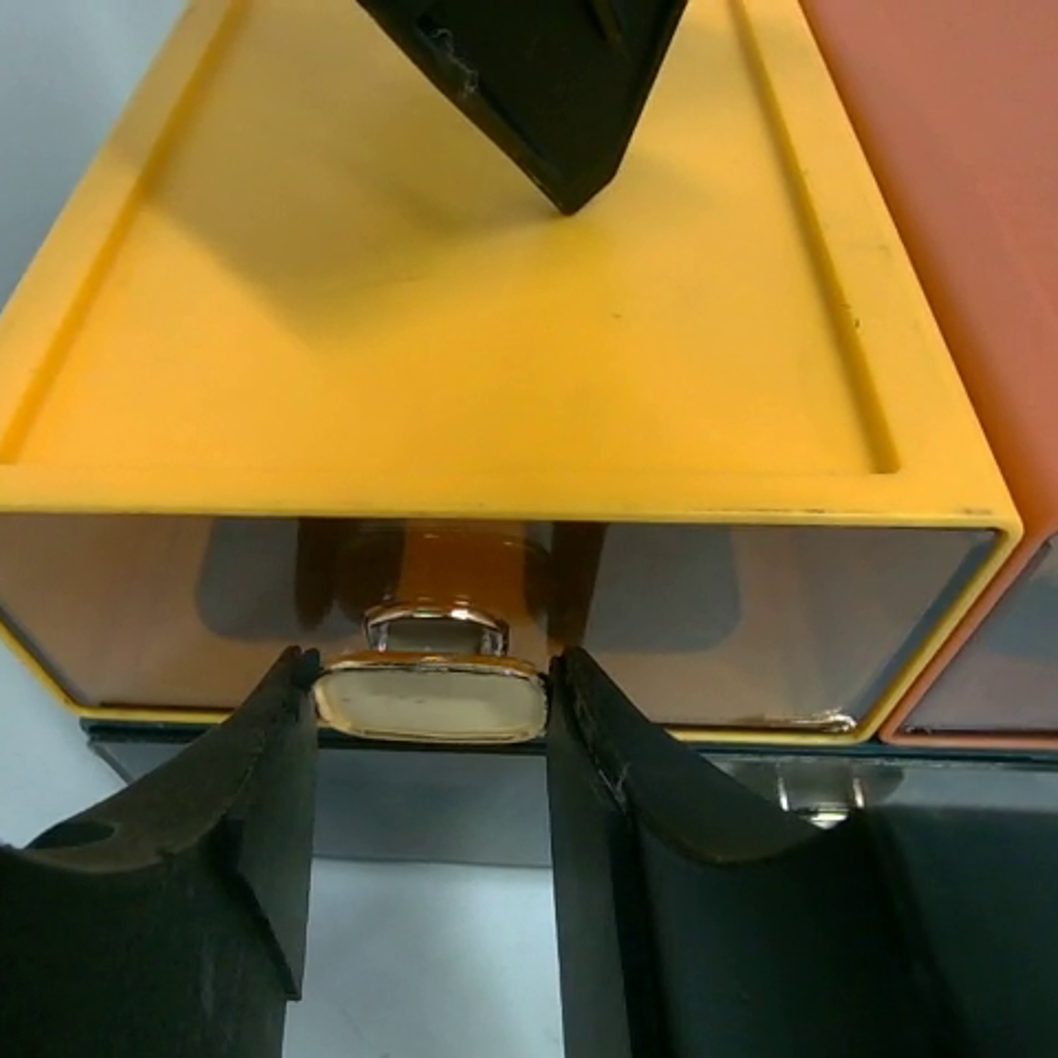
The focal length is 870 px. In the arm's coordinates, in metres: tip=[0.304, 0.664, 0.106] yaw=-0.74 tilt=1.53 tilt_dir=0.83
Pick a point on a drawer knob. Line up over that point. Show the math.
Drawer knob: pixel (430, 710)
Where the gripper would land: (428, 671)
Error right in the image ≈ 0.001 m
Error up in the image ≈ -0.014 m
Image right, in the arm's axes = (cos(yaw), sin(yaw)) = (cos(-0.74), sin(-0.74)) = (0.738, -0.674)
Image up, in the arm's axes = (-sin(yaw), cos(yaw)) = (0.674, 0.738)
Move = error right × image right + error up × image up = 0.001 × (0.738, -0.674) + (-0.014) × (0.674, 0.738) = (-0.009, -0.011) m
Goal = tip + move = (0.304, 0.664) + (-0.009, -0.011) = (0.295, 0.653) m
Length of the move = √((-0.009)² + (-0.011)²) = 0.014 m
Lined up to begin with (within 0.02 m)? 0.014 < 0.02, so yes
